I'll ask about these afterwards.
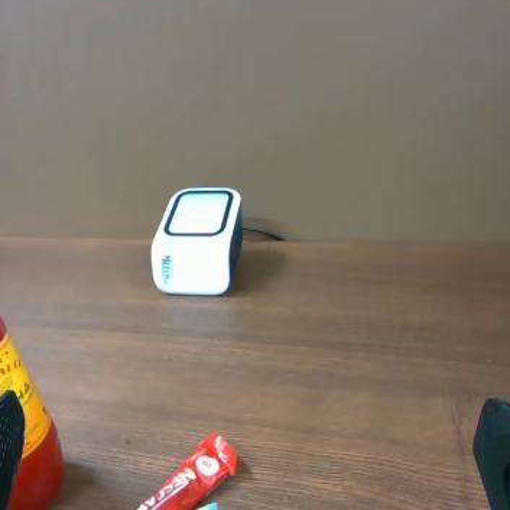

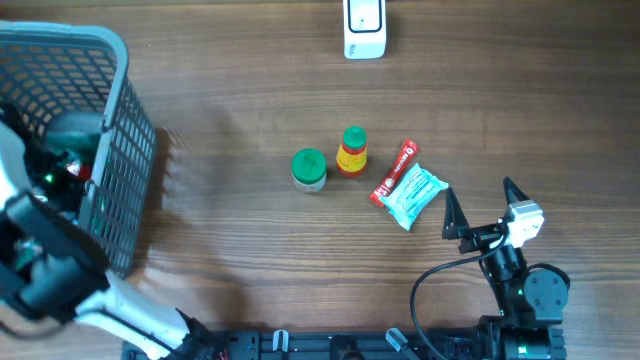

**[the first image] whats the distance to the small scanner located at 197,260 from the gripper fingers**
0.418 metres.

